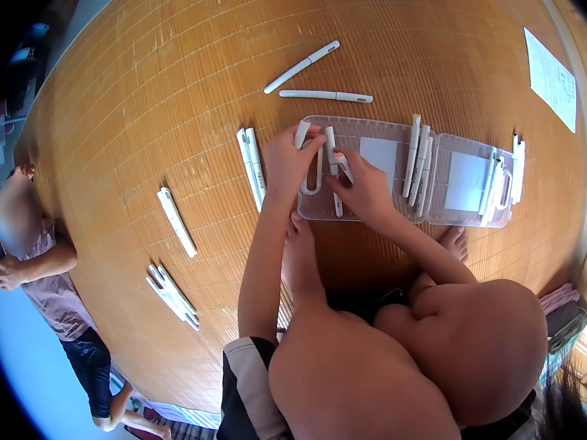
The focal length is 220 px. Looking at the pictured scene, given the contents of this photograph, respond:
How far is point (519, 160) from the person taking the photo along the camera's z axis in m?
0.27

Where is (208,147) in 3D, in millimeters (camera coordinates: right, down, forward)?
(-135, -113, 321)

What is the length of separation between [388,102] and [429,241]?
0.711 feet

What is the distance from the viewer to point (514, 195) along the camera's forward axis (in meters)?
0.29

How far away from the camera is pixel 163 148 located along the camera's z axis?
1.061 ft

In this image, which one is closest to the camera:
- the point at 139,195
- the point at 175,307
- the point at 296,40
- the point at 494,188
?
the point at 296,40

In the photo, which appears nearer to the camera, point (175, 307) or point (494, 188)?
point (494, 188)

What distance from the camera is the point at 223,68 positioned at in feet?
0.91

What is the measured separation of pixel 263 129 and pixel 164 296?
418 mm

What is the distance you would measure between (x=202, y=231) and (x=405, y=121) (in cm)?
38.4

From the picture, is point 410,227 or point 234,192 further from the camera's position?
point 234,192

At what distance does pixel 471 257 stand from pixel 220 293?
525 mm

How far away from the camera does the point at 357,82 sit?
28.0 cm

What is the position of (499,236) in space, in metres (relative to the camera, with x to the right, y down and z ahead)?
(0.447, 0.035, 0.332)

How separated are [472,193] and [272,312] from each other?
1.294 ft

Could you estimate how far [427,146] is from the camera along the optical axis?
0.28 meters

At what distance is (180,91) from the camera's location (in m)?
0.29

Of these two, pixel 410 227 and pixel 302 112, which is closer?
pixel 410 227

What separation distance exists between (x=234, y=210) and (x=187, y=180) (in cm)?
9.6

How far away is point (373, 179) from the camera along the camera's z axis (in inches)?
10.21

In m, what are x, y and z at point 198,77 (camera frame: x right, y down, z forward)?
(-0.155, -0.225, 0.281)

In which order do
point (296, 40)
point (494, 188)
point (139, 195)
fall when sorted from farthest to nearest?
point (139, 195) > point (494, 188) > point (296, 40)

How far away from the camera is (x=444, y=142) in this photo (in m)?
0.29
